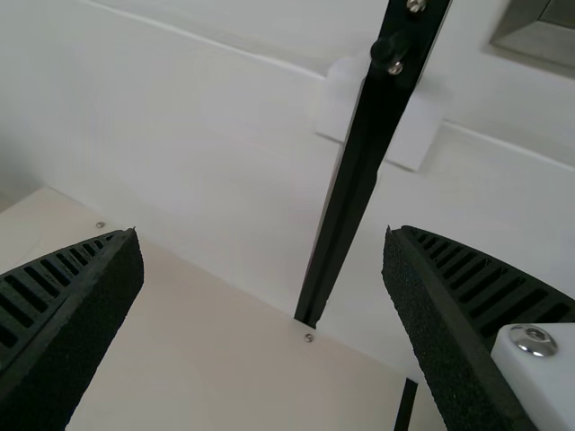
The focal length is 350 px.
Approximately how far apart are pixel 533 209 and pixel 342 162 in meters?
0.168

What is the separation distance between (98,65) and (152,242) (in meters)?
0.323

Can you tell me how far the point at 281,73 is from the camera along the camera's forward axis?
324 mm

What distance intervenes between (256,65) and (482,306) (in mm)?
309

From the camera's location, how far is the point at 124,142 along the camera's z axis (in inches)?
19.76

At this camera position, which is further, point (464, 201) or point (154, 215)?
point (154, 215)

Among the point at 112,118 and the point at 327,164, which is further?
the point at 112,118

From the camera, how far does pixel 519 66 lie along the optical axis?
1.210 ft

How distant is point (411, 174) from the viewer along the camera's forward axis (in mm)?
324

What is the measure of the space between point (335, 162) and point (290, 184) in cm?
6.7

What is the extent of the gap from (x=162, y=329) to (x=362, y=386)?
1.032ft

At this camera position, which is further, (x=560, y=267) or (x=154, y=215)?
(x=154, y=215)

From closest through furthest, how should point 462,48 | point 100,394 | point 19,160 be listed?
point 462,48 < point 100,394 < point 19,160

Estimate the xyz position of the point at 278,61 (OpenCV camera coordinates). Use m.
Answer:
(-0.009, -0.141, 0.322)

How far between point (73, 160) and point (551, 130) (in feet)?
2.289

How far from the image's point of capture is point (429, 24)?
0.797 ft

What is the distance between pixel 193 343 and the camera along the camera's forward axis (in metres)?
0.533

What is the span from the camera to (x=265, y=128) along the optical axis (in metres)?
0.371

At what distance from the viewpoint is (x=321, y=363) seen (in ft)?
1.762

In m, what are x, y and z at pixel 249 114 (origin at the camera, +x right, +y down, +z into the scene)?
(-0.041, -0.105, 0.370)

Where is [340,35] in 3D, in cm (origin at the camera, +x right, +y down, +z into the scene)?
(5.9, -20.1, 39.2)

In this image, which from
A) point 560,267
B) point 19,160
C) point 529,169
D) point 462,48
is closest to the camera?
point 529,169

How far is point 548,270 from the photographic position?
1.055 feet
